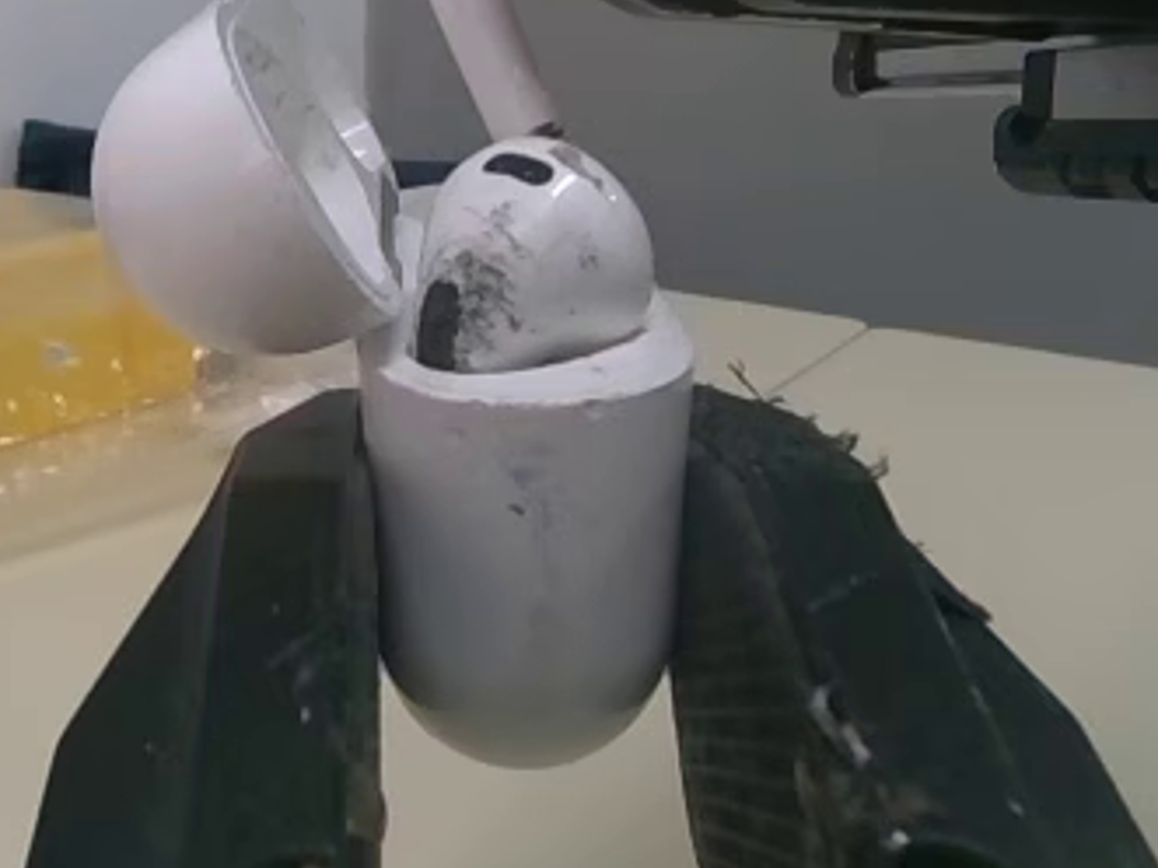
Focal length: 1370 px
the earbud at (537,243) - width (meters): 0.013
